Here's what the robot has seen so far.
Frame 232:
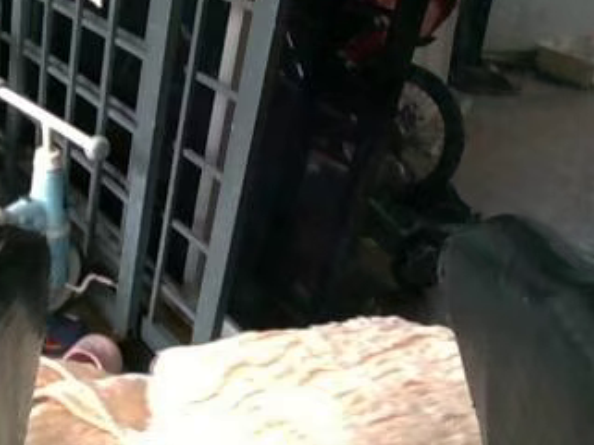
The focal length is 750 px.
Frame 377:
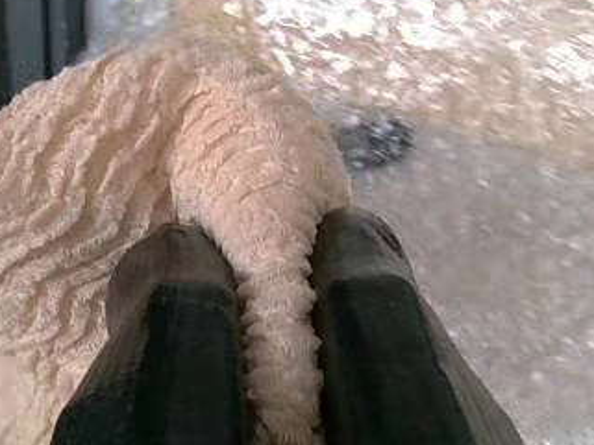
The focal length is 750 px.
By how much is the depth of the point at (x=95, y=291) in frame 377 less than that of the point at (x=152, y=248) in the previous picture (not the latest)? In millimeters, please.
1288 mm.
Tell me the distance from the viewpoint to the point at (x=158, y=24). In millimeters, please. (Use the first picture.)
About 1202 mm.
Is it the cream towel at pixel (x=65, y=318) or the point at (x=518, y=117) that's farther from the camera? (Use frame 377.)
The point at (x=518, y=117).
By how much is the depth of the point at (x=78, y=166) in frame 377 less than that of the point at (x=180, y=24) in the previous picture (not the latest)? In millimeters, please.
1105 mm.
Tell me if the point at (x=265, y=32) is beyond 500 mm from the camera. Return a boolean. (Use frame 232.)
True
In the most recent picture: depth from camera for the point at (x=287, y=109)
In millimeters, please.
About 99 mm.
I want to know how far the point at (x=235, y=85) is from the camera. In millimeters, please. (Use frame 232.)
About 1182 mm.
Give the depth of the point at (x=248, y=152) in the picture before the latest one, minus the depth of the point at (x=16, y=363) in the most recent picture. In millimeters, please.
1041 mm.
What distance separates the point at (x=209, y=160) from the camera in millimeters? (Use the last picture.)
About 94 mm.
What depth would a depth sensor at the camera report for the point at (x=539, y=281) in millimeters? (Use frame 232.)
About 82 mm.
